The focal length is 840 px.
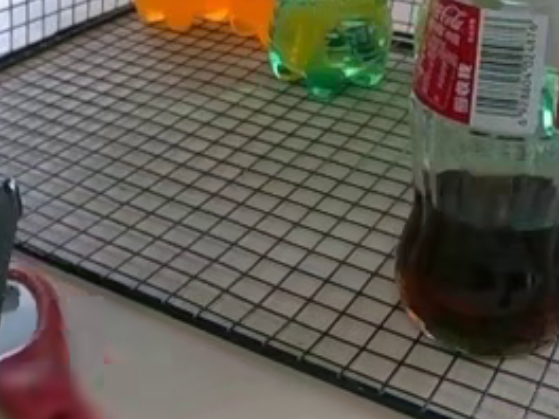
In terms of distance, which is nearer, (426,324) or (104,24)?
(426,324)

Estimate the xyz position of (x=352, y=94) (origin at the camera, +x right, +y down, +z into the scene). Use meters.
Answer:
(0.036, -0.058, 0.416)

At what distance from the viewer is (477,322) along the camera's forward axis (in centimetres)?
25.3

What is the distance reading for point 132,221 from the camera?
317mm

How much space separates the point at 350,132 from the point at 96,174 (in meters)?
0.117

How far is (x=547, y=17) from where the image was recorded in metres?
0.216

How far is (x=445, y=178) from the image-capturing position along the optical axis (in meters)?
0.243

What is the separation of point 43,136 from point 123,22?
0.149 meters

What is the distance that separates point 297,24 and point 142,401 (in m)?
0.219

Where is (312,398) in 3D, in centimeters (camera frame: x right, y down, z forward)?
(0.9, 5.4, 25.0)

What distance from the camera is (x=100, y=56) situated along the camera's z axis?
44.9cm

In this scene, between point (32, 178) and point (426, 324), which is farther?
point (32, 178)

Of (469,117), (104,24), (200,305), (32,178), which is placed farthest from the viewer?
(104,24)

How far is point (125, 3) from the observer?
52.1 cm

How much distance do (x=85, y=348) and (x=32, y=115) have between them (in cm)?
16.4

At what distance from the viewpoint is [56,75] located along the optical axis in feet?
1.398

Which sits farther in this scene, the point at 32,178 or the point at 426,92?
the point at 32,178

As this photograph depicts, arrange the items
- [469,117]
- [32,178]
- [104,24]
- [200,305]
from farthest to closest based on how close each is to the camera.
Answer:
[104,24]
[32,178]
[200,305]
[469,117]

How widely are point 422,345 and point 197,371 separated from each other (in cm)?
7.1

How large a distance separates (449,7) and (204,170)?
154 millimetres

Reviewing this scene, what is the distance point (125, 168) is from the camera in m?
0.349

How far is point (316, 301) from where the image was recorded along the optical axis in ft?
0.931

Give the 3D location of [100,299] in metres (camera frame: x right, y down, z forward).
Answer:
(-0.060, 0.030, 0.281)
